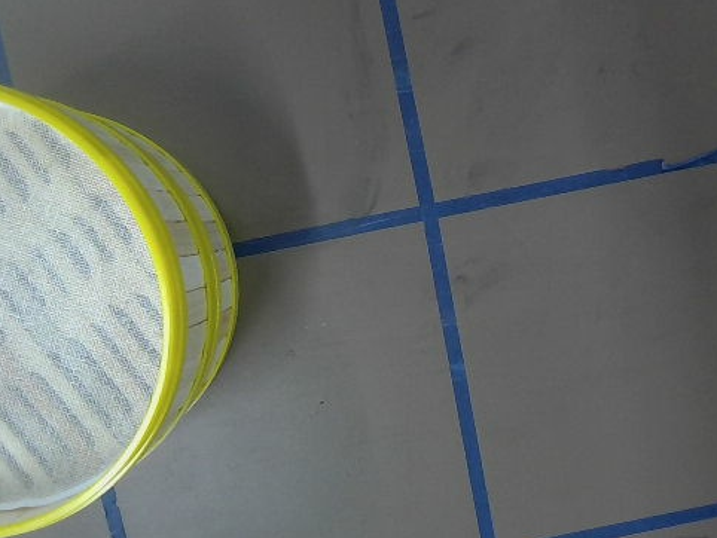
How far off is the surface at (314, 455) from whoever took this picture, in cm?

45.5 cm.

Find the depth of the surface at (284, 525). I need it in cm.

46.0 cm.

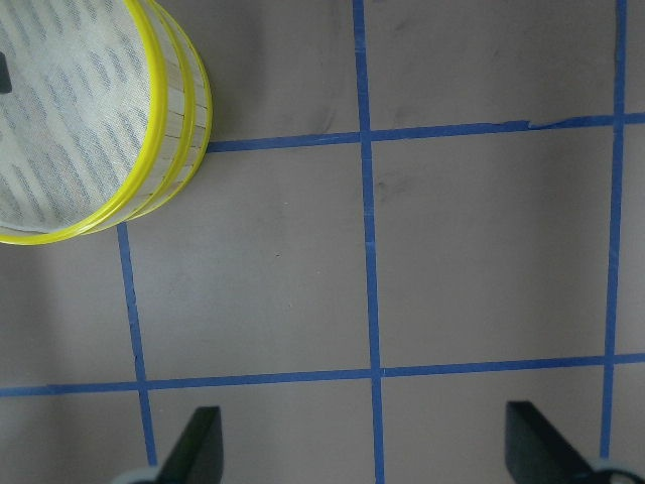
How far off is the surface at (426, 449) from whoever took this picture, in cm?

49.1 cm.

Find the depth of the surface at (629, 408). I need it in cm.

47.9 cm.

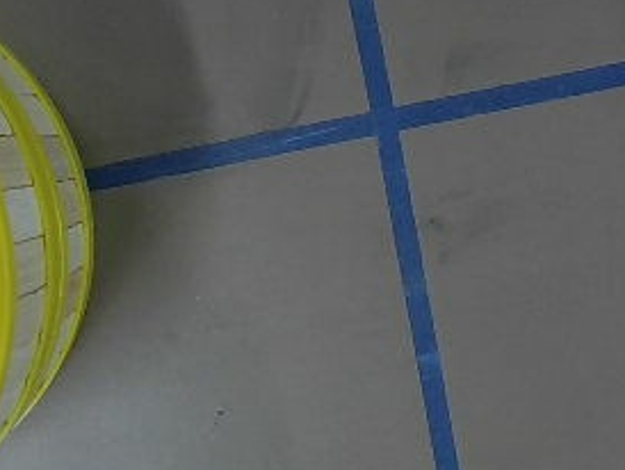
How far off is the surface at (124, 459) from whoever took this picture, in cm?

45.6 cm.

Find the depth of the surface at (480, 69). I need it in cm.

43.6 cm.

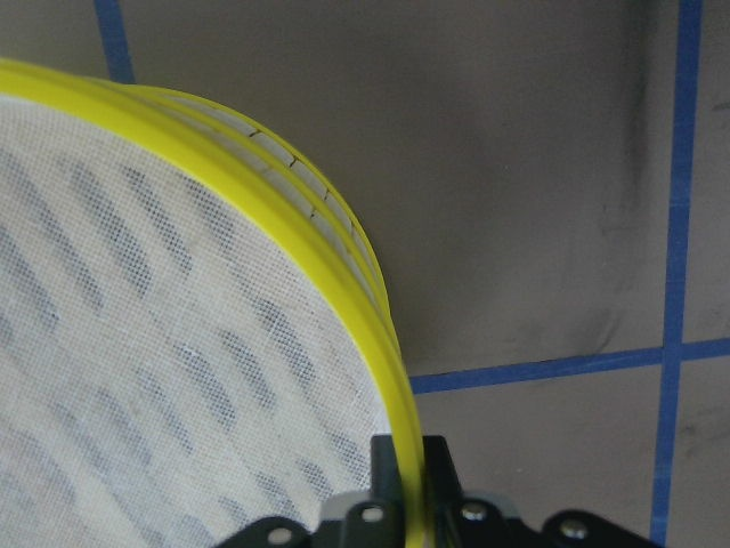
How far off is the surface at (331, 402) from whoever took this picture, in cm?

15.8 cm.

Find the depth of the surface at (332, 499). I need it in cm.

12.4 cm.

